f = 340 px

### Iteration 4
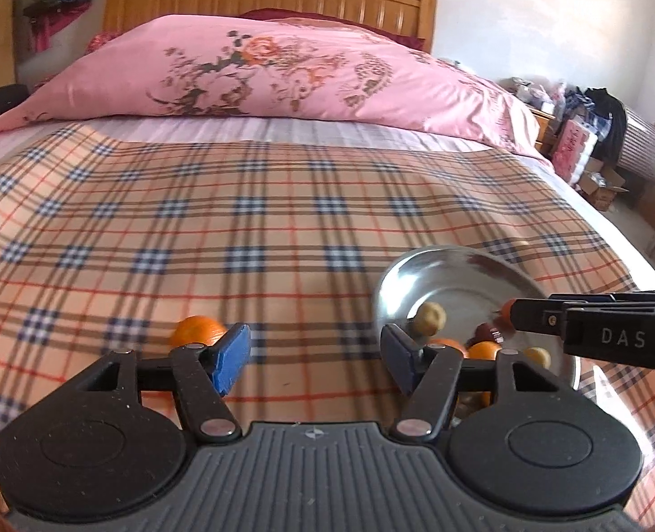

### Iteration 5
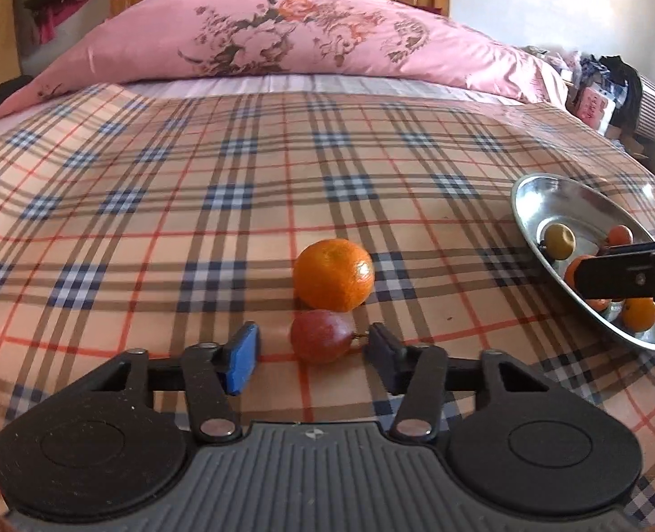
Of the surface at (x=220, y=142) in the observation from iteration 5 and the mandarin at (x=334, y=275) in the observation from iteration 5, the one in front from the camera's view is the mandarin at (x=334, y=275) in the observation from iteration 5.
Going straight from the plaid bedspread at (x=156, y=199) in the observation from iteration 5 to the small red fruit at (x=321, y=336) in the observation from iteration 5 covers 19.6 cm.
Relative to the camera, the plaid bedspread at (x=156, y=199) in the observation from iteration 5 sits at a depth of 25.3 cm.
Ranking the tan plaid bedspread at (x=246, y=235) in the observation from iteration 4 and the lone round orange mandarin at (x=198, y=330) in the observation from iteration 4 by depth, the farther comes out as the tan plaid bedspread.
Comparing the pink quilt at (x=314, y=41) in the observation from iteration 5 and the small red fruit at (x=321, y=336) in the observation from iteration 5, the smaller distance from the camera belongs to the small red fruit.
